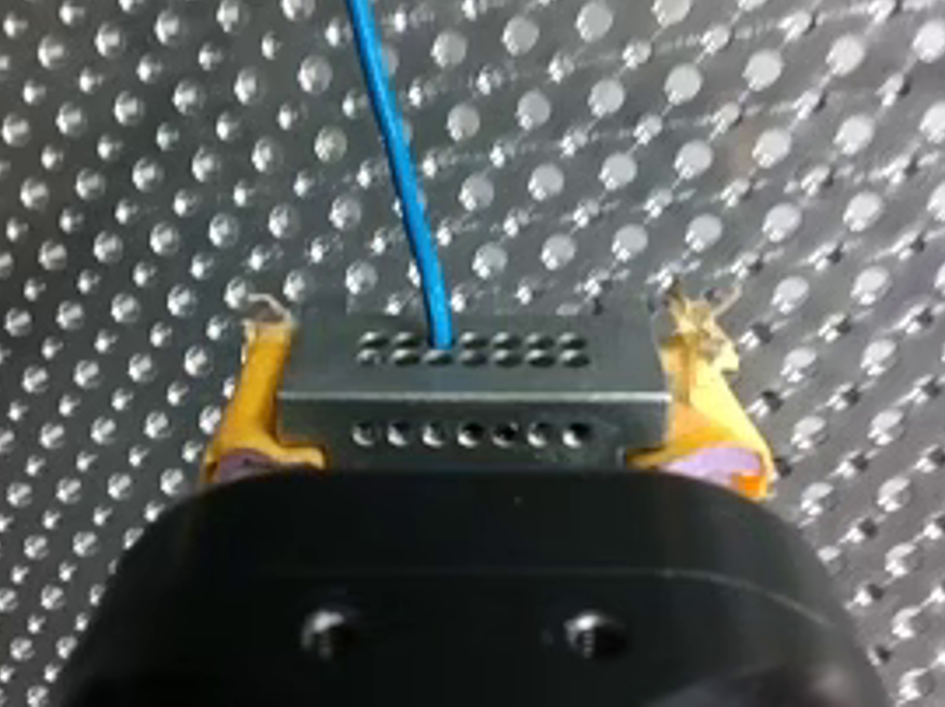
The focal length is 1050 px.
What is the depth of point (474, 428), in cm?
11.8
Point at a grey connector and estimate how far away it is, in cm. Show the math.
Position in the image: (467, 411)
Endpoints: (274, 400), (662, 378)
Apparent size = √((662 - 274)² + (400 - 378)²) = 389 px
True size ≈ 4.3 cm
Depth = focal length · true size / apparent size = 1050 · 4.3 / 389 = 11.6 cm
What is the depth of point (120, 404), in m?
0.344
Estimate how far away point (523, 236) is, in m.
0.295
